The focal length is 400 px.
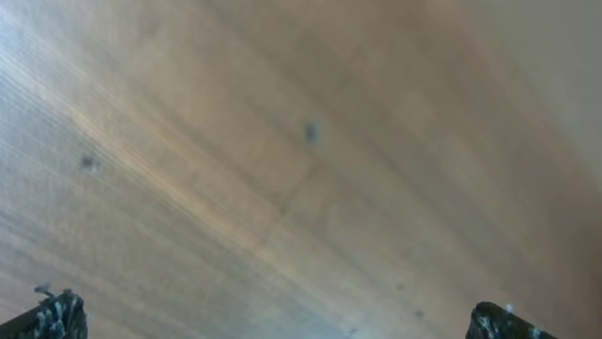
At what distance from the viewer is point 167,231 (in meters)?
0.280

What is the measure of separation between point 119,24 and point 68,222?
0.140 metres

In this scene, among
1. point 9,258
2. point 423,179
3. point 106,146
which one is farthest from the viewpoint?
point 423,179

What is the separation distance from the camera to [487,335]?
8.9cm

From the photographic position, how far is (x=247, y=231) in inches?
12.28

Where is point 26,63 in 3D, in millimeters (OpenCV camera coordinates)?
(-172, -67, 242)

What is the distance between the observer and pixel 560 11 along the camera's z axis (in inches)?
17.10

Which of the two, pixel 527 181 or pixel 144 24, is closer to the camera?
pixel 144 24

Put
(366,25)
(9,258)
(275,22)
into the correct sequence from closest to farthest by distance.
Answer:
1. (9,258)
2. (275,22)
3. (366,25)

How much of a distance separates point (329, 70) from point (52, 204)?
247mm

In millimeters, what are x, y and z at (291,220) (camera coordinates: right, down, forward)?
(-8, 42, 334)

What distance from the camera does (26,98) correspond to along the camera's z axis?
0.241 metres

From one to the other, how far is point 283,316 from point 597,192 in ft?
1.797

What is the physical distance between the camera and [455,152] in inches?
17.74

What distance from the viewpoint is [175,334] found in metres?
0.277

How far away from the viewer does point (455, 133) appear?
1.486 feet

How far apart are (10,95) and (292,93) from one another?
204 mm

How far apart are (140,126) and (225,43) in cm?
9.5

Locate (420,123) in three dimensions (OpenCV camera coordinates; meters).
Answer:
(0.123, -0.047, 0.423)

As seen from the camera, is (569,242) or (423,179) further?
(569,242)

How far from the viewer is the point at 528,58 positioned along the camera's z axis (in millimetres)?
497

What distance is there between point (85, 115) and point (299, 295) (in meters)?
0.213

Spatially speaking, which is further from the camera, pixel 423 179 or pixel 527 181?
pixel 527 181
